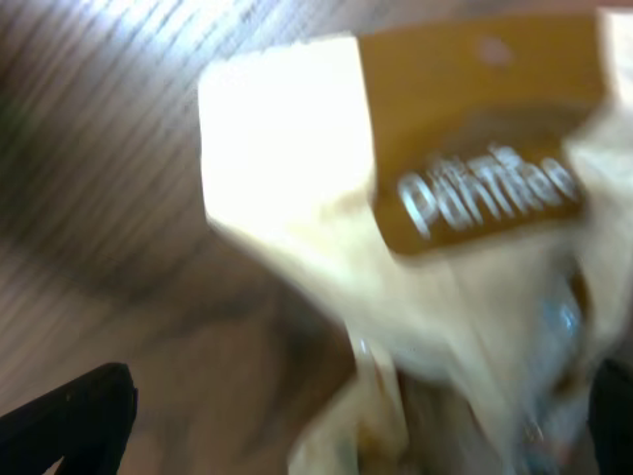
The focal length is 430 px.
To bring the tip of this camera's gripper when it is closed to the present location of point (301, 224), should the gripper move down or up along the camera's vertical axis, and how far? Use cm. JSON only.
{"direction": "up", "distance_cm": 3.7}

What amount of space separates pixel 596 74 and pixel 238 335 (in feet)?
0.489

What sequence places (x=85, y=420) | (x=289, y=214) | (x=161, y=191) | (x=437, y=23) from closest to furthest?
1. (x=85, y=420)
2. (x=289, y=214)
3. (x=437, y=23)
4. (x=161, y=191)

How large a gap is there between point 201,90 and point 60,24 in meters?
0.052

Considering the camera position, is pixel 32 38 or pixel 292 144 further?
pixel 32 38

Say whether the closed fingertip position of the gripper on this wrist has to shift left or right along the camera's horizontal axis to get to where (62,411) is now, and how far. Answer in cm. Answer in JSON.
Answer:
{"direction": "left", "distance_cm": 4.4}

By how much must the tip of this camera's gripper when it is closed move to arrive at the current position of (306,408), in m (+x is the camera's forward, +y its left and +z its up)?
(0.084, 0.007, -0.038)

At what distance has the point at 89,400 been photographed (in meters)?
0.077

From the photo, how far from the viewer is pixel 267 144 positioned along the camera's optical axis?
111 mm

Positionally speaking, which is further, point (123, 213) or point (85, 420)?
point (123, 213)

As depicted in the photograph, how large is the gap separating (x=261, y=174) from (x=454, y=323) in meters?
0.061

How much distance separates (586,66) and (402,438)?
0.132 meters

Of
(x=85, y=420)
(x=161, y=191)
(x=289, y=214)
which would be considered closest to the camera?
(x=85, y=420)

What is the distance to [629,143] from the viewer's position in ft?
0.415

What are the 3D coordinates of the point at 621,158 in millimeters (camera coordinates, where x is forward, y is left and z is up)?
(130, -96, 25)

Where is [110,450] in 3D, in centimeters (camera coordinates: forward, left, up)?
(8.5, 4.0, -4.2)

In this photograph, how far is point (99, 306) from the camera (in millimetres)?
176

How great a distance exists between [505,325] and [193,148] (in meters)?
0.116

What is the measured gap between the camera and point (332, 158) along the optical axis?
0.353 ft

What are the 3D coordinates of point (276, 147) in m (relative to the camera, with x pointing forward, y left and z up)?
(0.111, 0.010, 0.023)

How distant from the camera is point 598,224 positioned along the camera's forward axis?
13.9 centimetres

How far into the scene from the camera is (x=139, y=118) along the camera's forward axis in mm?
153

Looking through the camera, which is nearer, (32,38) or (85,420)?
(85,420)

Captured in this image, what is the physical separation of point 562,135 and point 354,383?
11.6 cm

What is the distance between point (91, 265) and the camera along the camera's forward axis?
171mm

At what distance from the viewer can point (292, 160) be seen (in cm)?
11.0

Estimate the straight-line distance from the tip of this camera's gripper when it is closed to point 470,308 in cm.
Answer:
3.9
